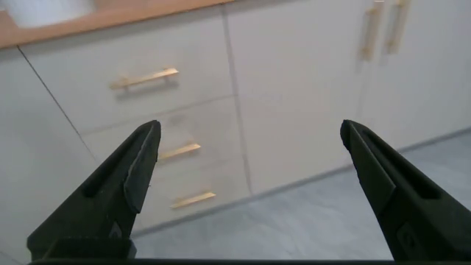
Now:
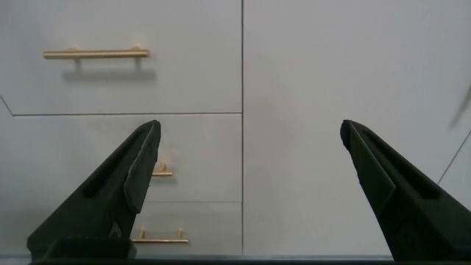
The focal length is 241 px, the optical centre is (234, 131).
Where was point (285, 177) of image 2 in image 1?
[266, 129]
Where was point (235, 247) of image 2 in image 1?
[242, 191]
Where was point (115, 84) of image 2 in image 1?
[152, 96]
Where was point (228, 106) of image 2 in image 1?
[225, 92]
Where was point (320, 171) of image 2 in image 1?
[287, 119]
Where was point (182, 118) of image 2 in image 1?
[197, 107]
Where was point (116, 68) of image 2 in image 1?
[153, 85]
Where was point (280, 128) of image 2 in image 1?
[257, 98]
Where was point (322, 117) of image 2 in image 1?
[281, 84]
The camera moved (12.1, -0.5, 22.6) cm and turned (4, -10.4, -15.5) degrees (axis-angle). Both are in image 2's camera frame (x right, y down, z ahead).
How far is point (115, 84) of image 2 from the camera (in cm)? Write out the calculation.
Same point in image 1: (152, 96)
Lens distortion: small
With the camera's turn undone = (152, 96) rotated by (-4, 10.4, 15.5) degrees = (208, 100)
Parallax in x = 208 - 115 = 93 px
Pixels from centre = 208 - 234 = -26 px
Depth = (focal length * move right - pixels from centre * move ahead) / parallax = (241 * 12.1 - (-26) * 22.6) / 93 = (2916.1 - (-587.6)) / 93 = 3503.7 / 93 = 37.7 cm
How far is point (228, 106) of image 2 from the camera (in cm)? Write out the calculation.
Same point in image 1: (225, 92)
Lens distortion: small
With the camera's turn undone = (225, 92) rotated by (-4, 10.4, 15.5) degrees = (277, 113)
Parallax in x = 277 - 228 = 49 px
Pixels from centre = 277 - 234 = 43 px
Depth = (focal length * move right - pixels from centre * move ahead) / parallax = (241 * 12.1 - 43 * 22.6) / 49 = (2916.1 - 971.8) / 49 = 1944.3 / 49 = 39.7 cm
